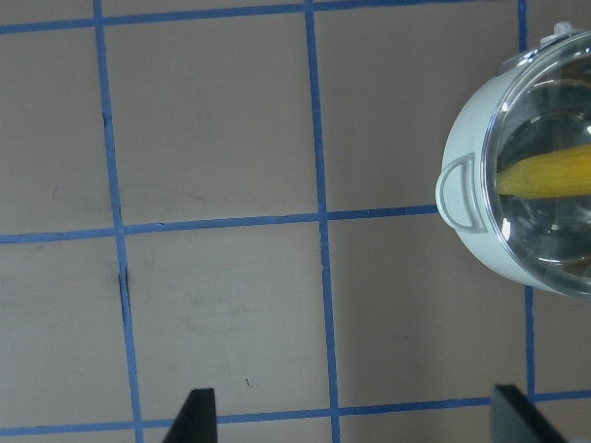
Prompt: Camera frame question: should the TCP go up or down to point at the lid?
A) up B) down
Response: A

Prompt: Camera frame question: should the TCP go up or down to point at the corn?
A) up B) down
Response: A

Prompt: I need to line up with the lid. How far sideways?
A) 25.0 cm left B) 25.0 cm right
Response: B

